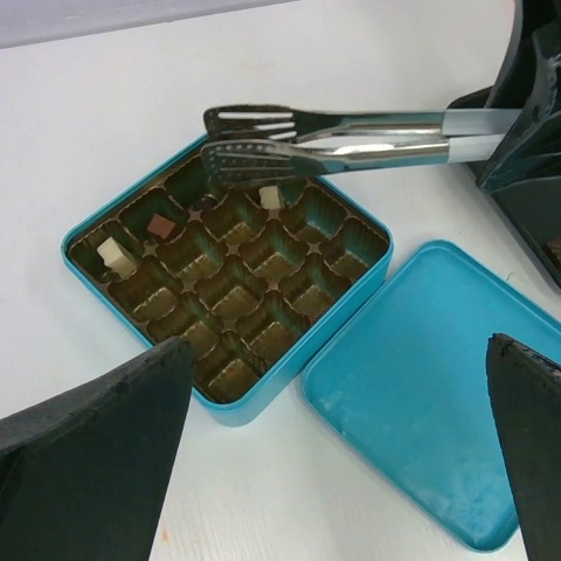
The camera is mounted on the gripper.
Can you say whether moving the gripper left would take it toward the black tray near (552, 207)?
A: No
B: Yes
A
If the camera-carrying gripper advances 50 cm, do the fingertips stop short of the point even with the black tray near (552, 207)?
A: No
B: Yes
A
